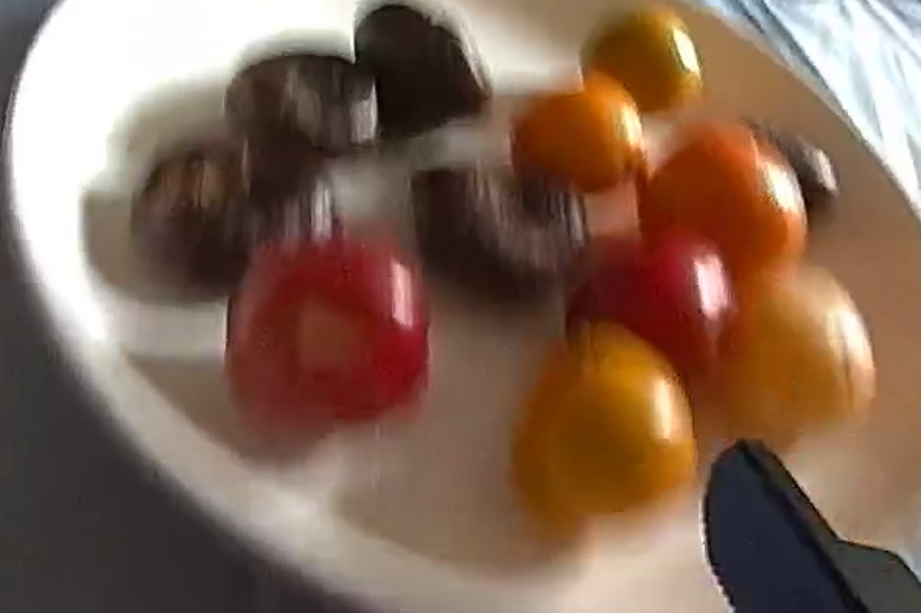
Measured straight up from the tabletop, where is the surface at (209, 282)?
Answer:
roughly 1.6 cm
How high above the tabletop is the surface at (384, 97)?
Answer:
roughly 2.6 cm
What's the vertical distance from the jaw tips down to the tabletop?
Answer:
roughly 6.4 cm
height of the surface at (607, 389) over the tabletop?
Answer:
roughly 4.5 cm
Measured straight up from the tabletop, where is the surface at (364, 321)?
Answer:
roughly 4.5 cm
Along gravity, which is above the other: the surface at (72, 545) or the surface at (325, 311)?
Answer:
the surface at (325, 311)
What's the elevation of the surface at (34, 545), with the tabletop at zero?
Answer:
roughly 0.0 cm
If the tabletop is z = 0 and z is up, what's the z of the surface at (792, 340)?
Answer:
roughly 3.8 cm
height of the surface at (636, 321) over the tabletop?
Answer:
roughly 3.8 cm
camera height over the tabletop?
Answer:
roughly 17.8 cm
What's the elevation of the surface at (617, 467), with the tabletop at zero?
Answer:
roughly 3.8 cm
